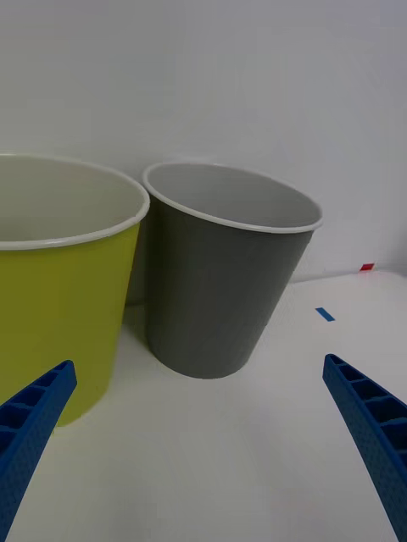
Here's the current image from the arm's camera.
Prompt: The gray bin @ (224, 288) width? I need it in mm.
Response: It measures about 171 mm.

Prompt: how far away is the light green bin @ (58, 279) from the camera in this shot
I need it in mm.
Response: 229 mm.

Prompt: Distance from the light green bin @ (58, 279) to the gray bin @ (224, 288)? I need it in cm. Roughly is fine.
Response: It comes to 17 cm.

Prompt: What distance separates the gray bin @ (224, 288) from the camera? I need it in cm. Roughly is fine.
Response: That's 34 cm.

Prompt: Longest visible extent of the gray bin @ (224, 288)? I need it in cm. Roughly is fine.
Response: Maybe 28 cm.

